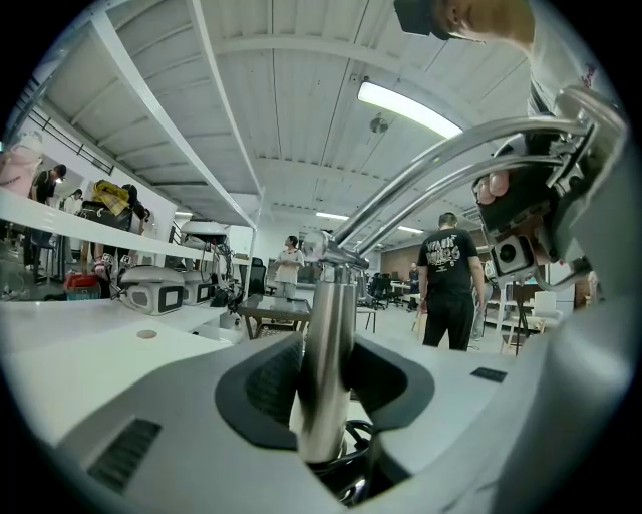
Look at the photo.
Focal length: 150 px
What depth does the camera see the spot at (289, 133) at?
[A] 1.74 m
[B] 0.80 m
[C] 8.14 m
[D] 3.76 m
[A]
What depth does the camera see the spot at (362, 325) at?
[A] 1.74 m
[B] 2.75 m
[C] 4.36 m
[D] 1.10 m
[B]
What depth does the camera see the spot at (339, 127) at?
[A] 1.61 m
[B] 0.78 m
[A]
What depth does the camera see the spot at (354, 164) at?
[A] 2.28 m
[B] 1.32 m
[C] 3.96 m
[A]
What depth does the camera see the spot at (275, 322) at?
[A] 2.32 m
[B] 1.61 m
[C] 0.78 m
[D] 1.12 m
[B]
